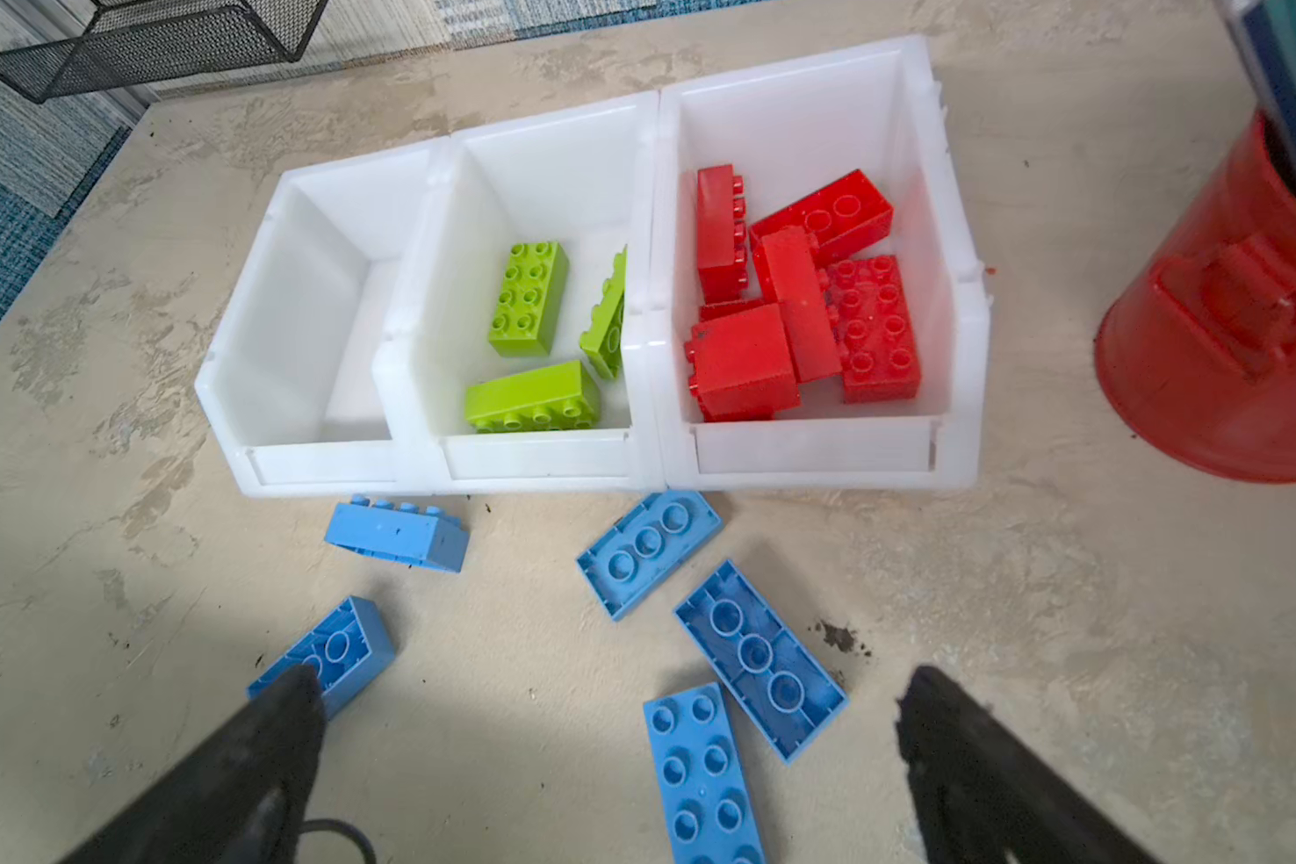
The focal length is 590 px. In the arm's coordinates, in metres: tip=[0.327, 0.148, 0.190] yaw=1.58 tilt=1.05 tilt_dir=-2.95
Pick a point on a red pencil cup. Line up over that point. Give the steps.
Red pencil cup: pixel (1278, 348)
Where the gripper would land: (732, 745)
Error right in the image ≈ 0.174 m
Error up in the image ≈ 0.087 m
Image right, in the arm's axes = (cos(yaw), sin(yaw)) = (cos(1.58), sin(1.58)) = (-0.009, 1.000)
Image up, in the arm's axes = (-sin(yaw), cos(yaw)) = (-1.000, -0.009)
Move = error right · image right + error up · image up = 0.174 · (-0.009, 1.000) + 0.087 · (-1.000, -0.009) = (-0.089, 0.173) m
Target = tip + move = (0.327, 0.148) + (-0.089, 0.173) = (0.238, 0.321) m
Length of the move = √((-0.089)² + 0.173²) = 0.195 m
Lined up before moving (within 0.02 m)? 0.195 ≥ 0.02, so no
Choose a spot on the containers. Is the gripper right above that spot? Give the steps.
Containers: pixel (320, 458)
Where the gripper would land: (732, 745)
Error right in the image ≈ -0.197 m
Error up in the image ≈ 0.123 m
Image right, in the arm's axes = (cos(yaw), sin(yaw)) = (cos(1.58), sin(1.58)) = (-0.009, 1.000)
Image up, in the arm's axes = (-sin(yaw), cos(yaw)) = (-1.000, -0.009)
Move = error right · image right + error up · image up = -0.197 · (-0.009, 1.000) + 0.123 · (-1.000, -0.009) = (-0.121, -0.198) m
Target = tip + move = (0.327, 0.148) + (-0.121, -0.198) = (0.206, -0.050) m
Length of the move = √((-0.121)² + (-0.198)²) = 0.232 m
Lined up (within 0.02 m)? 0.232 ≥ 0.02, so no
